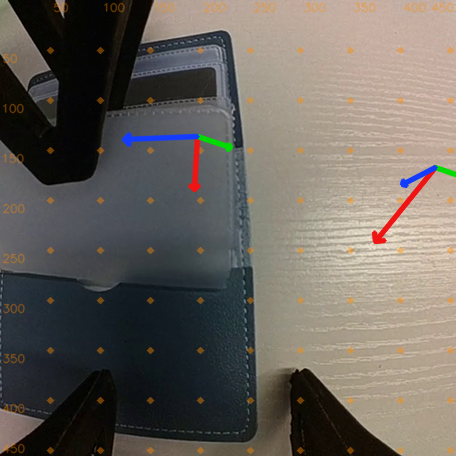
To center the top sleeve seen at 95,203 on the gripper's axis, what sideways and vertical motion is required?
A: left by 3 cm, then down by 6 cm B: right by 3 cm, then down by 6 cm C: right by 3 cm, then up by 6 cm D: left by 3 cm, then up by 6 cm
D
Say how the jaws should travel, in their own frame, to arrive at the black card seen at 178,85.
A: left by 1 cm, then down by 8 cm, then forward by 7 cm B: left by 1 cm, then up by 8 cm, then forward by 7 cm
B
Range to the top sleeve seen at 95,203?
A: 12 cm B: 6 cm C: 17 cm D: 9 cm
D
